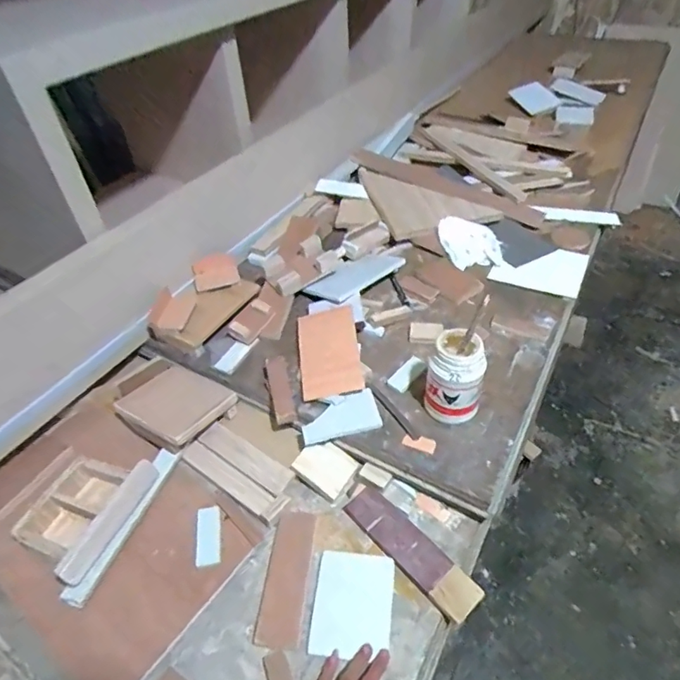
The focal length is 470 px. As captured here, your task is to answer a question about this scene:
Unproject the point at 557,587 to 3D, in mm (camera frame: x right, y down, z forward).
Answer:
(608, 691, 1323)

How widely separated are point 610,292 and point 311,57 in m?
1.692

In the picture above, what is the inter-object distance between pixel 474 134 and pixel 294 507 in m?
1.160

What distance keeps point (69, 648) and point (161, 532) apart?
0.507 ft

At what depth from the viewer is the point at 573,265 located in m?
0.957

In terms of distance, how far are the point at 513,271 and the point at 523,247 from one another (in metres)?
0.084

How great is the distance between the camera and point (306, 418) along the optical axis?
741 mm

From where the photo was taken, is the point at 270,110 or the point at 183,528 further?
the point at 270,110

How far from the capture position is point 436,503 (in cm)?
66.5

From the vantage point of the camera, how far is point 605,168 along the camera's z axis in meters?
1.218

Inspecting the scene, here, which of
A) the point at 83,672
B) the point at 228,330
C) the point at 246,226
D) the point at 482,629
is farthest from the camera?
the point at 482,629

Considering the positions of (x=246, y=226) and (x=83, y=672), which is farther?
(x=246, y=226)

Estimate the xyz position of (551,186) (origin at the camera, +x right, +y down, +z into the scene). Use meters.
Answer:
(0.527, -0.383, 1.182)

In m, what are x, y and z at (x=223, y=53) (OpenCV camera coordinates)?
(-0.219, -0.536, 0.886)

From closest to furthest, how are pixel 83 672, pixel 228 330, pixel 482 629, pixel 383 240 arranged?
pixel 83 672 < pixel 228 330 < pixel 383 240 < pixel 482 629

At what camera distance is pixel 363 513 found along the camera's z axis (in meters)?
0.662

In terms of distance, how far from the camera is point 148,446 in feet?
2.622

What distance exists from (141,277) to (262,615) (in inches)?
27.22

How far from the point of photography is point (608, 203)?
1.189m

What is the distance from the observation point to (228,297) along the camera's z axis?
0.883 meters

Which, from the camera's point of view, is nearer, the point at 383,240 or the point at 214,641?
the point at 214,641

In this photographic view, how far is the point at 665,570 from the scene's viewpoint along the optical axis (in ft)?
4.315

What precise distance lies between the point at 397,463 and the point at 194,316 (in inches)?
17.19
